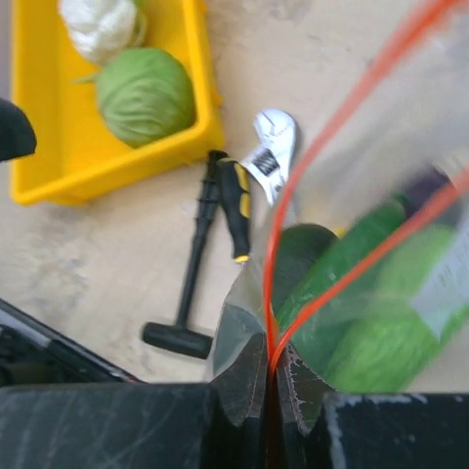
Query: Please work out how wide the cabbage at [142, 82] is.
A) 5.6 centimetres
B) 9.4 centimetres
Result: B
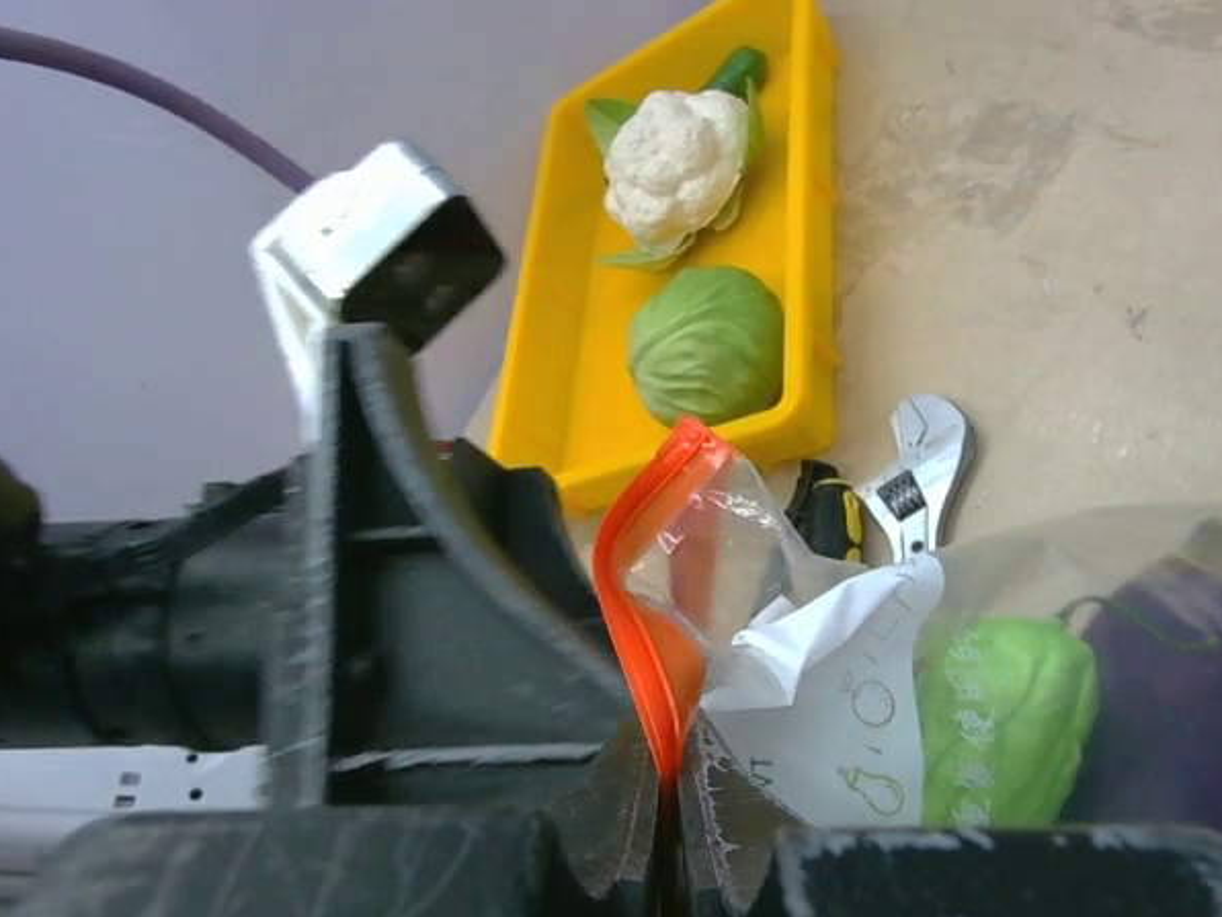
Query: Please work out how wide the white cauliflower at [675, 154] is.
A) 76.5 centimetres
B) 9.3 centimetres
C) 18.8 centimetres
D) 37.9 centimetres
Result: B
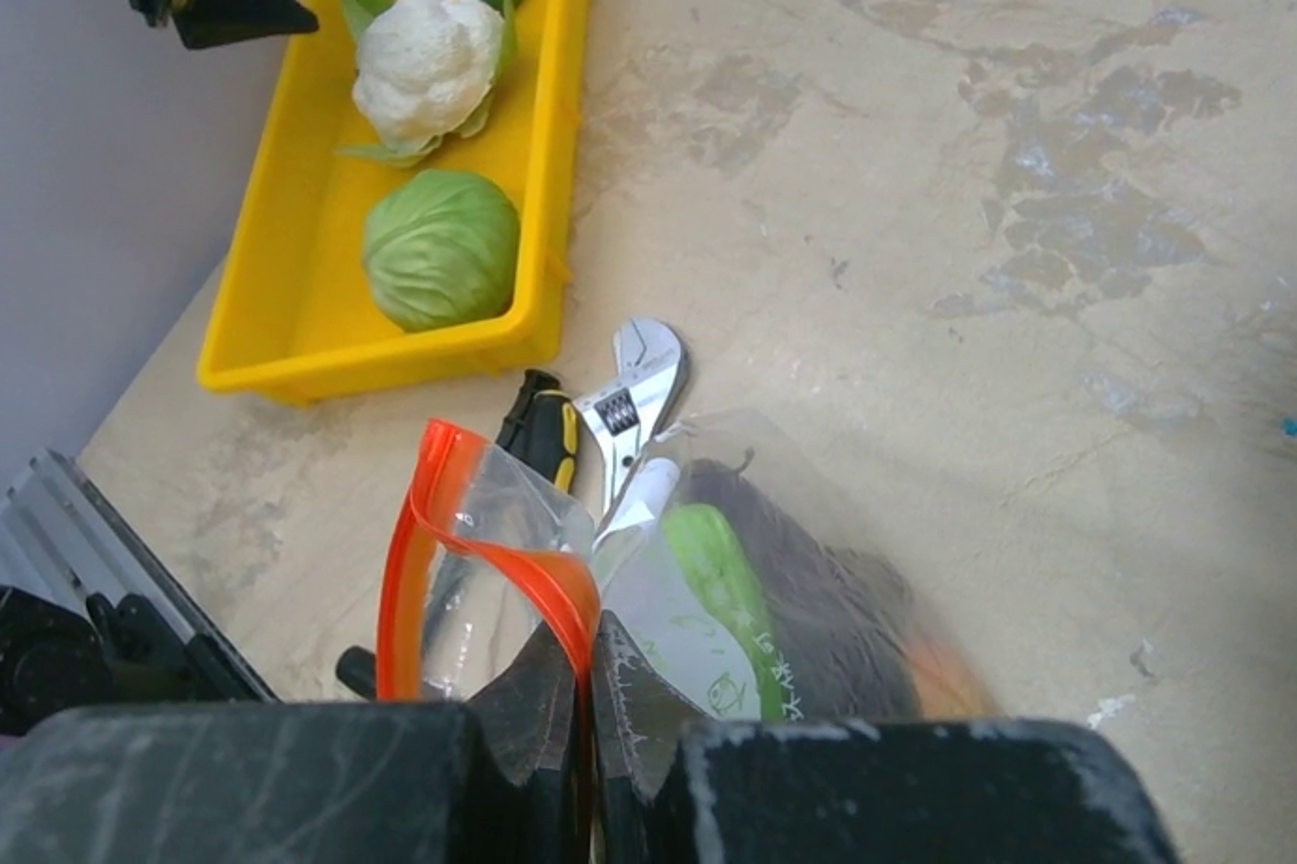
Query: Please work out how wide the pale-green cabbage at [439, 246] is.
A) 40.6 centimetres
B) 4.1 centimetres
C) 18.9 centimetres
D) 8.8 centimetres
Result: D
